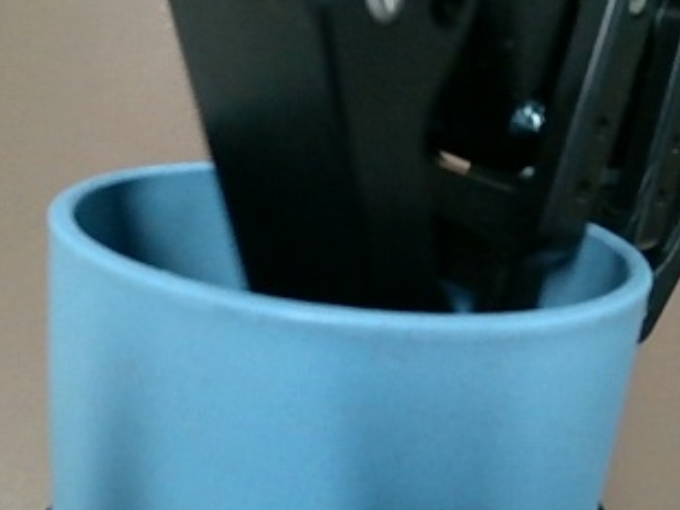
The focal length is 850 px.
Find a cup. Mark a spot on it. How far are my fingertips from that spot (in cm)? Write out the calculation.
Where the fingertips would meet: at (336, 487), depth ≈ 16.4 cm
Cup: at (340, 487), depth ≈ 8.3 cm
Forward = object depth - fingertip depth = 8.3 - 16.4 = -8.1 cm
Right of the fingertips ≈ 0.5 cm
Down from the fingertips ≈ -3.1 cm
Total distance = √(forward² + right² + down²) = √((-8.1)² + 0.5² + (-3.1)²) = 8.7 cm
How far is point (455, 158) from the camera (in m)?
0.126
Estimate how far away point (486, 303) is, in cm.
12.5
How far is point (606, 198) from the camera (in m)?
0.146
